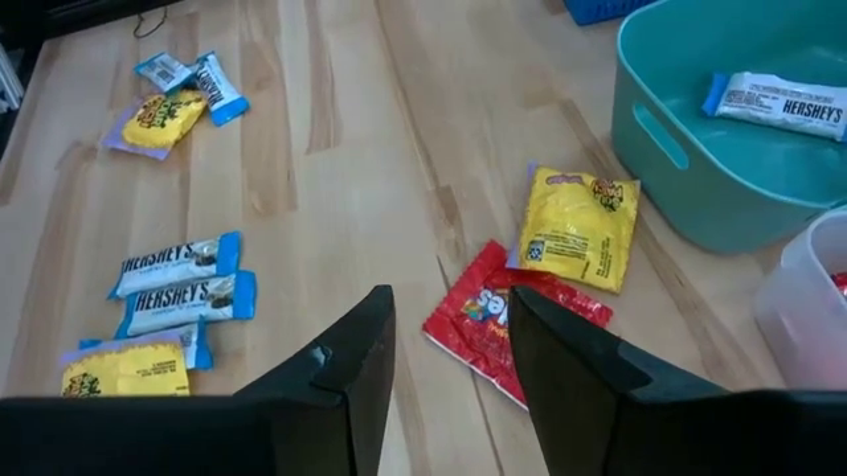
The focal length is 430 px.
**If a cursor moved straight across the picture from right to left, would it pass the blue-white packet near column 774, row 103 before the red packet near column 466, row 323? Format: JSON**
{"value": "yes"}

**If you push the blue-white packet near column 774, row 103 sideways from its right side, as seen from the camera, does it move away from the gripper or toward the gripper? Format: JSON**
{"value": "toward the gripper"}

